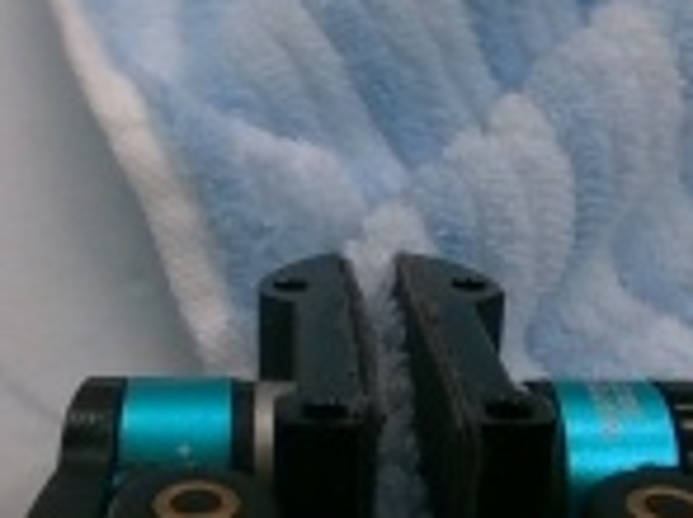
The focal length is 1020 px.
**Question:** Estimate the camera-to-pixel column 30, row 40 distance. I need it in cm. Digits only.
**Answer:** 15.0

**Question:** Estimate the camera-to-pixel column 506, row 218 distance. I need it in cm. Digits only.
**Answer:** 11.8

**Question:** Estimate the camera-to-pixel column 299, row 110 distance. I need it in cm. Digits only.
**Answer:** 12.9

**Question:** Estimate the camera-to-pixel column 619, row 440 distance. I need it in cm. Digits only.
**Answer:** 8.1

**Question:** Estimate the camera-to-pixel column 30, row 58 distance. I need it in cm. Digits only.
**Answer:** 14.7

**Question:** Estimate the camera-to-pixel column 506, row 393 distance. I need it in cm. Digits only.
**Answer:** 8.0

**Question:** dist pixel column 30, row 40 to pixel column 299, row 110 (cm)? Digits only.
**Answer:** 4.8

